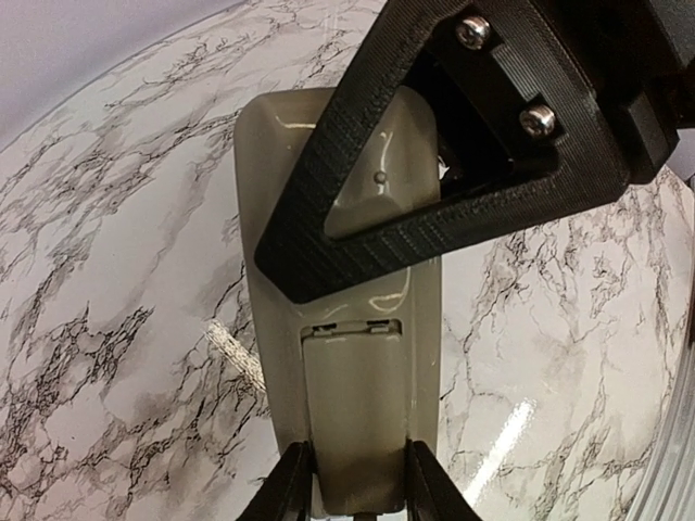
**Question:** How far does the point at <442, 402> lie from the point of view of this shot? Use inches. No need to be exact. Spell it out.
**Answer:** nine inches

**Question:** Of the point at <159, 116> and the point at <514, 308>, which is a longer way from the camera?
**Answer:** the point at <159, 116>

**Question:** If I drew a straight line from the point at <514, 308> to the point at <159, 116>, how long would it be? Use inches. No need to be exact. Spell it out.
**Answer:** fifteen inches

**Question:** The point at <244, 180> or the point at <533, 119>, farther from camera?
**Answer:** the point at <244, 180>

